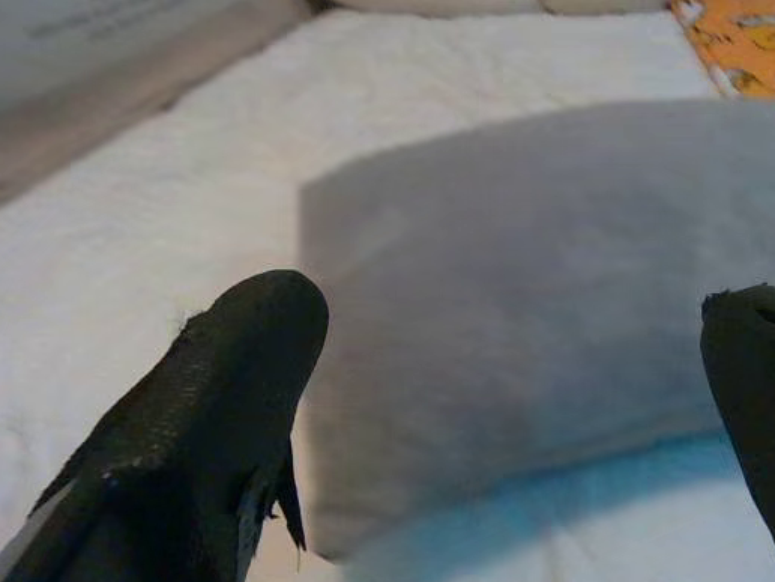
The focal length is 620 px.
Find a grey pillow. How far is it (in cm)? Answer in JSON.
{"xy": [517, 272], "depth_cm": 27.6}
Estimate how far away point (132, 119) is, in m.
0.764
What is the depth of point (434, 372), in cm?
25.4
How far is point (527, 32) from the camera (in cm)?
105.4
